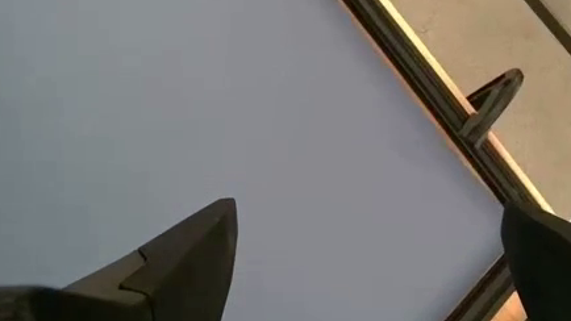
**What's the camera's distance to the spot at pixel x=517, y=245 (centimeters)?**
The camera depth at the spot at pixel x=517, y=245 is 9.3 cm.

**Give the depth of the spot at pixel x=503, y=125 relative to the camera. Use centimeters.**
The spot at pixel x=503, y=125 has a depth from the camera of 138.7 cm.

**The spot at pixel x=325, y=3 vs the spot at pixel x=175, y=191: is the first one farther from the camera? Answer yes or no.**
Yes.

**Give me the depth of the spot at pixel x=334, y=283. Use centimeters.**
In this image, the depth of the spot at pixel x=334, y=283 is roughly 33.8 cm.

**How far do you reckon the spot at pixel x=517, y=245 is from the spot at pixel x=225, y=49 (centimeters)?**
A straight line from the spot at pixel x=517, y=245 to the spot at pixel x=225, y=49 would be 31.9 cm long.

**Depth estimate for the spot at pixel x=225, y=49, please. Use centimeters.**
The camera's distance to the spot at pixel x=225, y=49 comes out to 37.2 cm.

